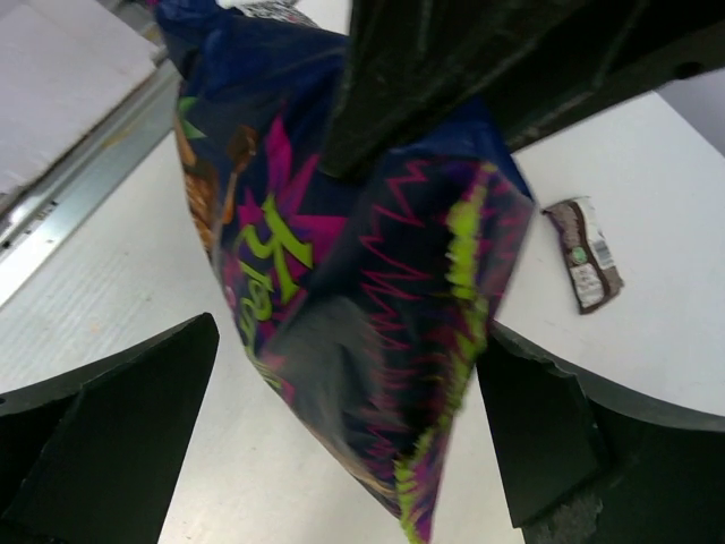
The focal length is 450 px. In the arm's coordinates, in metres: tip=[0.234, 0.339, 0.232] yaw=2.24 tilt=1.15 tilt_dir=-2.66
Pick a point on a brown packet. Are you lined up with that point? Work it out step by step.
Brown packet: at (595, 277)
Going straight down, the gripper lands at: (344, 328)
Gap right in the picture ≈ 0.339 m
Gap up in the picture ≈ 0.087 m
Picture right, in the arm's axes = (cos(yaw), sin(yaw)) = (cos(2.24), sin(2.24)) = (-0.620, 0.784)
Picture up, in the arm's axes = (-sin(yaw), cos(yaw)) = (-0.784, -0.620)
Move = gap right × picture right + gap up × picture up = 0.339 × (-0.620, 0.784) + 0.087 × (-0.784, -0.620) = (-0.278, 0.212) m
New position = tip + move = (0.234, 0.339) + (-0.278, 0.212) = (-0.044, 0.551) m
Length of the move = √((-0.278)² + 0.212²) = 0.350 m
Lined up (within 0.02 m)? 0.350 ≥ 0.02, so no
